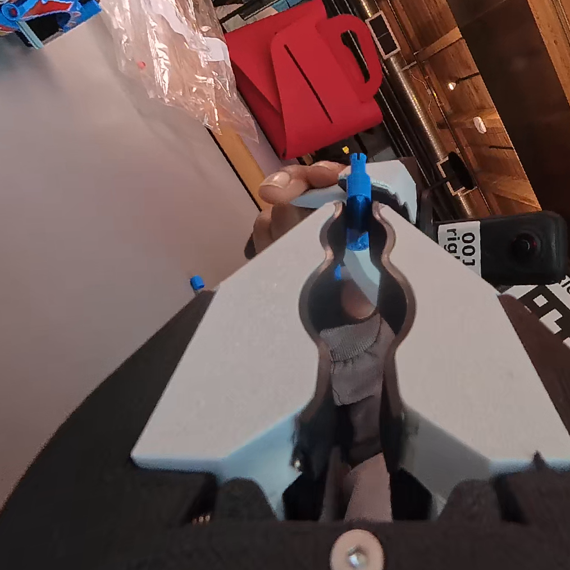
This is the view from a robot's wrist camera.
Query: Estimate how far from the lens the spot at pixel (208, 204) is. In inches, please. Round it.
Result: 18 inches
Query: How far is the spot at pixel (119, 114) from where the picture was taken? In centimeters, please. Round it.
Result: 38 centimeters
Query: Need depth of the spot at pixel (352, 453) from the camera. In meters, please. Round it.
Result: 0.44 meters
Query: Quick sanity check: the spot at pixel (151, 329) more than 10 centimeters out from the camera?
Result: yes
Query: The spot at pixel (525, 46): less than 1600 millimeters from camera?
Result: no
